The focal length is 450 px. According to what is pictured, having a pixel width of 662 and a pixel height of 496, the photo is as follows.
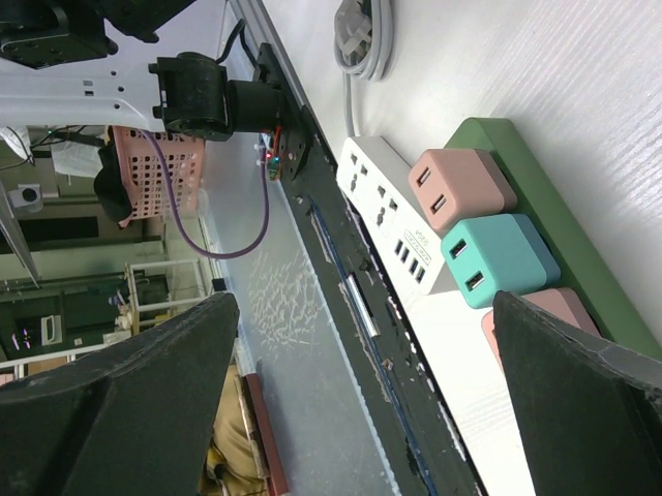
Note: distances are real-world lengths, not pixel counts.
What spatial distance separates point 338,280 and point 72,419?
0.414 meters

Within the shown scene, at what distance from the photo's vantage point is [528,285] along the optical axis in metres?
0.198

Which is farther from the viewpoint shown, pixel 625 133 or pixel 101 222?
pixel 101 222

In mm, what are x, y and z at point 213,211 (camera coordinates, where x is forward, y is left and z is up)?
(959, 243, 77)

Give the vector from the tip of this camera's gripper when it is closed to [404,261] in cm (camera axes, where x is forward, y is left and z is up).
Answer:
(18.1, -4.5, 0.7)

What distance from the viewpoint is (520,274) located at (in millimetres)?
199

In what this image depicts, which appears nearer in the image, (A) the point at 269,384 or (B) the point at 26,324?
(A) the point at 269,384

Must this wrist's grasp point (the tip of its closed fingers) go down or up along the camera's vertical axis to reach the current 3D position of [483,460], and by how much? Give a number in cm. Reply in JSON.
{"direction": "down", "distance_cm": 13.8}

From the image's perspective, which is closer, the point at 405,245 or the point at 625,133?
the point at 625,133

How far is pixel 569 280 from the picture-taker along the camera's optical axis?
0.209m

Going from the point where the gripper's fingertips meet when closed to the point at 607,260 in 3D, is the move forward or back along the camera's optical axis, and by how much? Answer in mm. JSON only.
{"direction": "forward", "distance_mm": 72}

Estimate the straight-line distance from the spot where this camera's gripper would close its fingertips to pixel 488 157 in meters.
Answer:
0.136

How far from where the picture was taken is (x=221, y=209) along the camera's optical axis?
0.900m

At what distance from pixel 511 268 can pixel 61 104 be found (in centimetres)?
45.4

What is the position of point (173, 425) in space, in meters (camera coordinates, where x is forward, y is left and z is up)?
(0.104, 0.035, -0.040)

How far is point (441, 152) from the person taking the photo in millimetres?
228

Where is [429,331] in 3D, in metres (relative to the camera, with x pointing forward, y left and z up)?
(0.360, -0.081, -0.068)

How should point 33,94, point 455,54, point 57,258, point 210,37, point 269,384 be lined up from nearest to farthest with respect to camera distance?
point 455,54 < point 33,94 < point 269,384 < point 210,37 < point 57,258

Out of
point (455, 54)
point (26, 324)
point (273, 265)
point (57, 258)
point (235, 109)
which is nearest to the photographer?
point (455, 54)

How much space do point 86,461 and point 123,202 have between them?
3.195ft

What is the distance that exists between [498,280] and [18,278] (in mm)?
5457

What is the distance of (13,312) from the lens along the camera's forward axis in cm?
457.6

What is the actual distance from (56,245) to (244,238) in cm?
505.7

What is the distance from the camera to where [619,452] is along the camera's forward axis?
0.231 feet

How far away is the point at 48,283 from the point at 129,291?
0.799 m

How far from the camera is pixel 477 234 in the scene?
0.671ft

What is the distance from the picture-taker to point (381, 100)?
0.389 m
